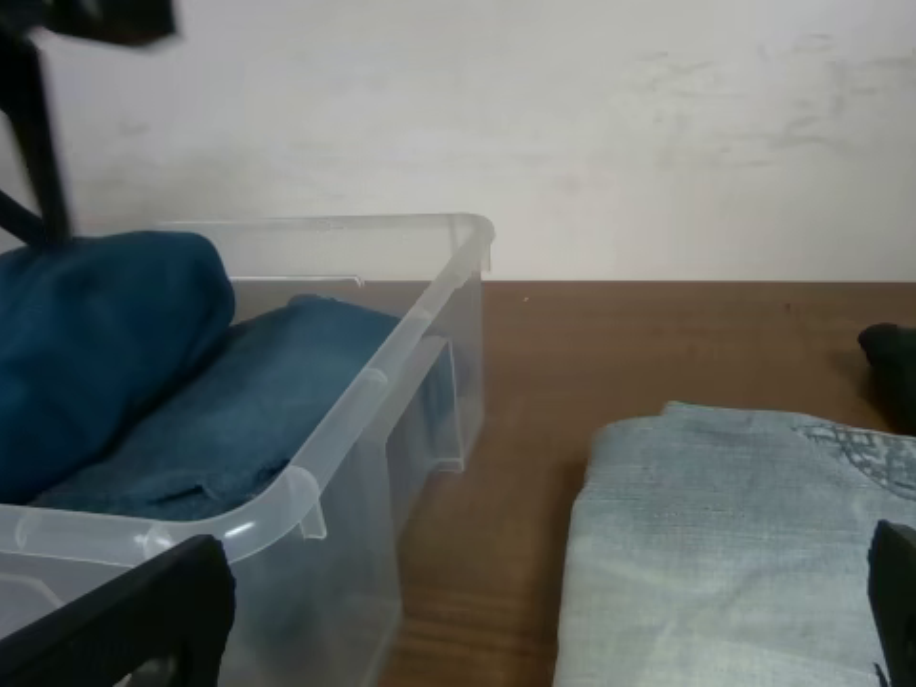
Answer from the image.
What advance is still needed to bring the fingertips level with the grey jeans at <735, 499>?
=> The grey jeans at <735, 499> is 14.9 centimetres ahead.
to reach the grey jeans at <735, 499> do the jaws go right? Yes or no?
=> yes
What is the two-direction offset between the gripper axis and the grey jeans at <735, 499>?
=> The sideways and vertical offset from the gripper's axis to the grey jeans at <735, 499> is 9.2 centimetres to the right and 10.6 centimetres down.
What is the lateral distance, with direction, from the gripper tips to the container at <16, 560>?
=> 16.9 centimetres to the left to line up with the container at <16, 560>.
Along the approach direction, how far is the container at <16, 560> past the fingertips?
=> Something like 8.2 centimetres.
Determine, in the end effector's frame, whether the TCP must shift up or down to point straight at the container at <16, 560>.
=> To aim directly at the container at <16, 560>, the end effector must shift, in its own frame, down.
